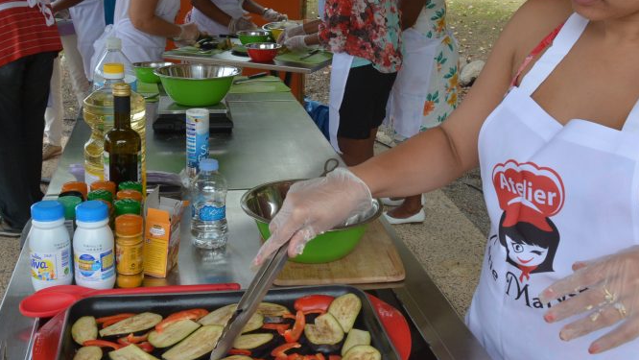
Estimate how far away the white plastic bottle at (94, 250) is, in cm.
133.6
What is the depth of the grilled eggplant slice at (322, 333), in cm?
119.3
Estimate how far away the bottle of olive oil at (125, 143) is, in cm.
162.6
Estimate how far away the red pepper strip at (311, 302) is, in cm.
126.8
